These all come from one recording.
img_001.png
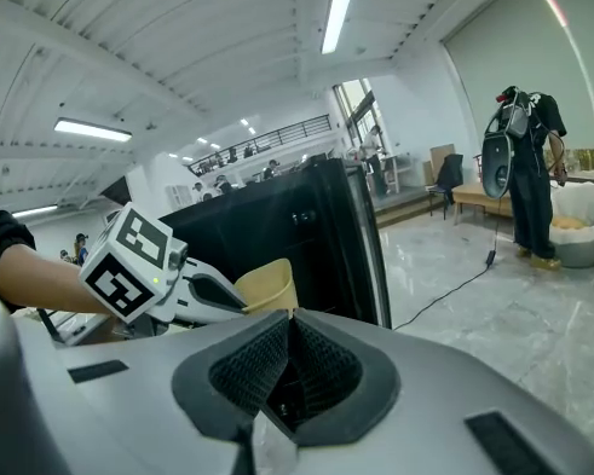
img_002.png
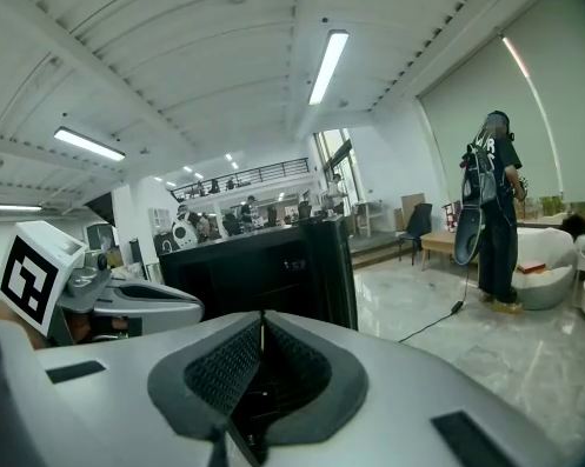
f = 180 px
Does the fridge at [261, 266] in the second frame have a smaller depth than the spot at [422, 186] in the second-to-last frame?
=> yes
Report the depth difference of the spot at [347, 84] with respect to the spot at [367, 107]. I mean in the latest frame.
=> approximately -0.89 meters
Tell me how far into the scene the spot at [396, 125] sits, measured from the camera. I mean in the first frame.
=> approximately 3.24 meters
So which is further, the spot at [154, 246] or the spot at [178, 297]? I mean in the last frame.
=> the spot at [154, 246]
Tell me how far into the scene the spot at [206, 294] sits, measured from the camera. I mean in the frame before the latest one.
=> approximately 0.22 meters
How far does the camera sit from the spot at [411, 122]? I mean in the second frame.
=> approximately 2.56 meters
